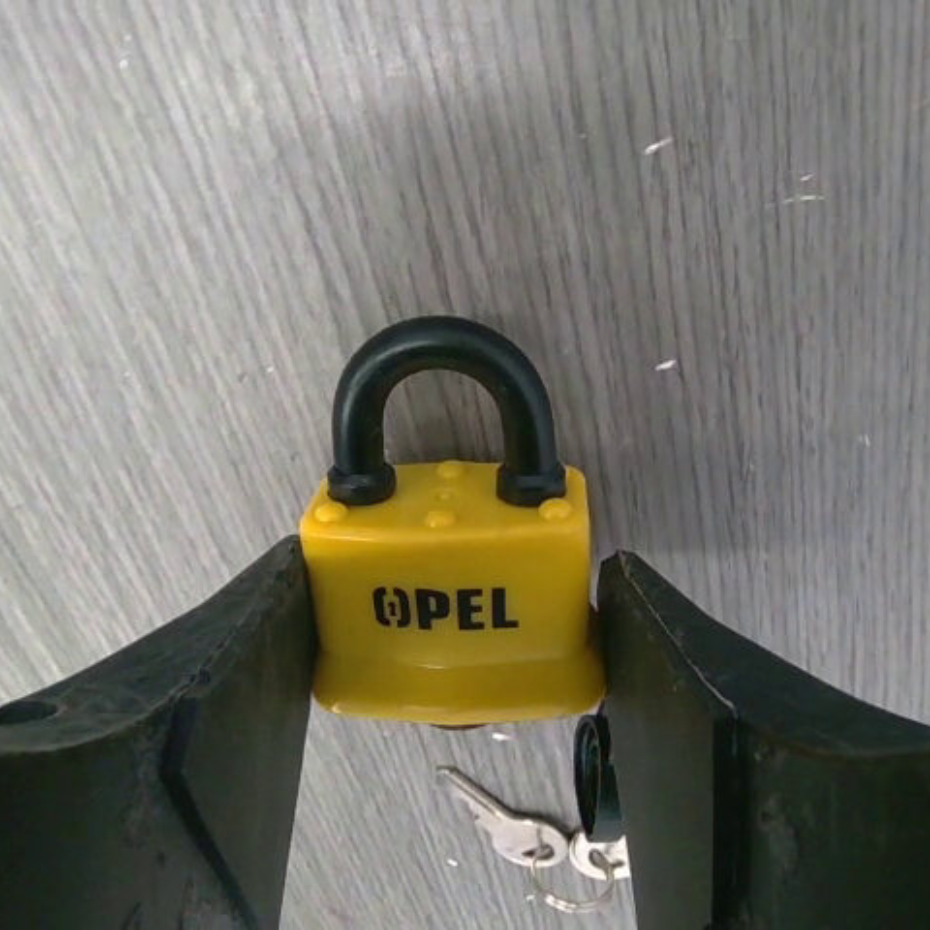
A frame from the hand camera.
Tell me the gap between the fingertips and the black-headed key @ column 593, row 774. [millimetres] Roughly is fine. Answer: 67 mm
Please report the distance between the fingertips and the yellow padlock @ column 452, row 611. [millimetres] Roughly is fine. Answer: 21 mm
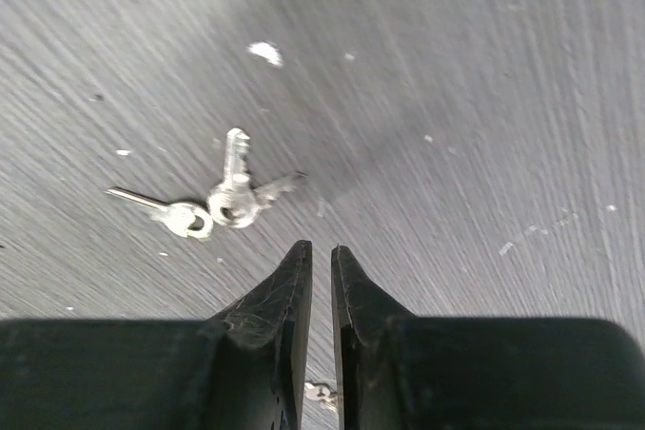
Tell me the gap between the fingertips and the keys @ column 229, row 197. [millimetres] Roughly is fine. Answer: 43 mm
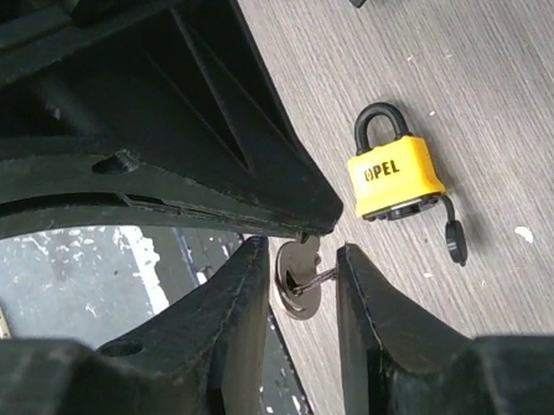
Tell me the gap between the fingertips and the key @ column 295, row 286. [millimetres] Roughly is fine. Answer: 13 mm
